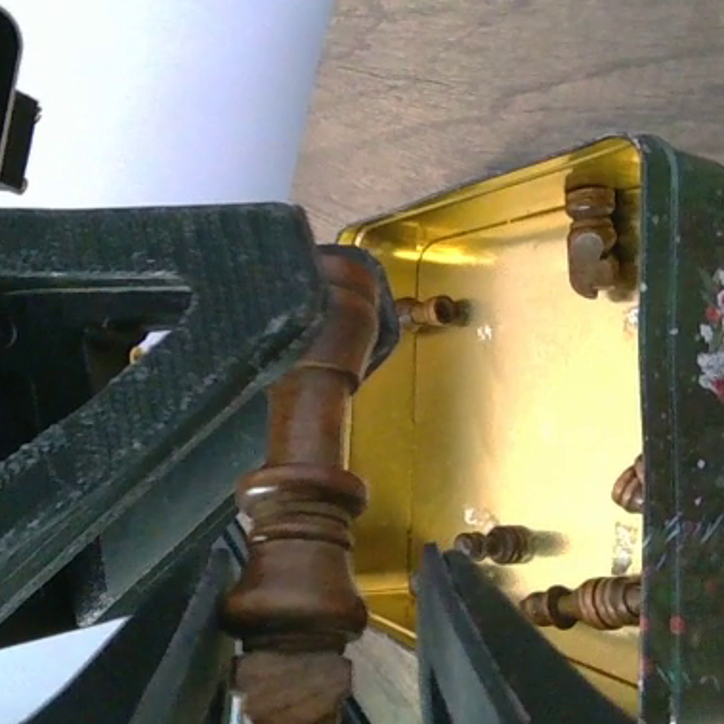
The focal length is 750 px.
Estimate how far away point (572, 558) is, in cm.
27.5
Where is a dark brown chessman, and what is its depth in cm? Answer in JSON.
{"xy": [293, 610], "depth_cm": 7.9}
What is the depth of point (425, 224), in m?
0.33
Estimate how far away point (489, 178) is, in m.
0.26
